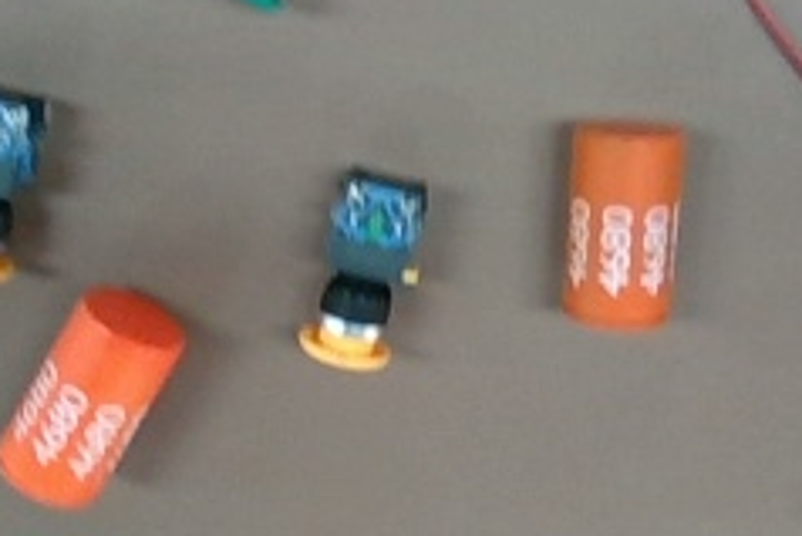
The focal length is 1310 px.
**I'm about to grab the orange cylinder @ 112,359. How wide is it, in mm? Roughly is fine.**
A grasp on the orange cylinder @ 112,359 requires a jaw opening of about 43 mm.

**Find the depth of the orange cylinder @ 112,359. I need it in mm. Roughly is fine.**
The camera's distance to the orange cylinder @ 112,359 comes out to 520 mm.

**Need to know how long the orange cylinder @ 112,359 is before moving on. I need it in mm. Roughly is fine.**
The estimated length of the orange cylinder @ 112,359 is 91 mm.

